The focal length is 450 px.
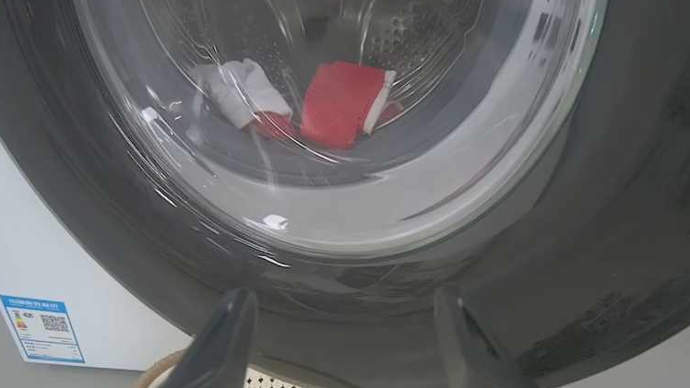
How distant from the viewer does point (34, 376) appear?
1.712 ft

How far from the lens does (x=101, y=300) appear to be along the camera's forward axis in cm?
46.1

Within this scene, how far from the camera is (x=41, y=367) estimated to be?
1.752 ft

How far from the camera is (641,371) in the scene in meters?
0.666

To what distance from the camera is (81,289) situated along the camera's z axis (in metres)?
0.453
